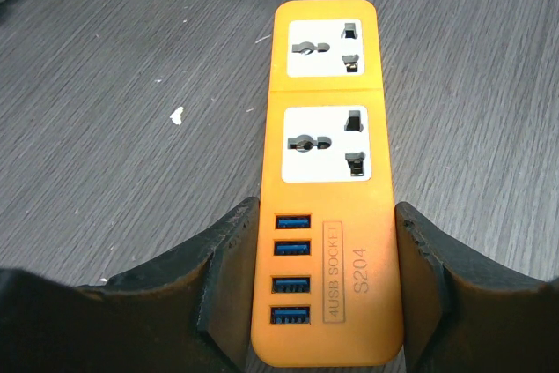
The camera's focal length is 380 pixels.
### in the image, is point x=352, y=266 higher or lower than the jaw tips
Point x=352, y=266 is lower in the image.

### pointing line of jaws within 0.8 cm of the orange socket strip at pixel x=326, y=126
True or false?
False.

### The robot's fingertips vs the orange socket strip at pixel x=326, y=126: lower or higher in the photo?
In the photo, the robot's fingertips appear lower than the orange socket strip at pixel x=326, y=126.

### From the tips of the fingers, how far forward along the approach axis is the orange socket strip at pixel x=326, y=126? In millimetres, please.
Something like 26 mm.

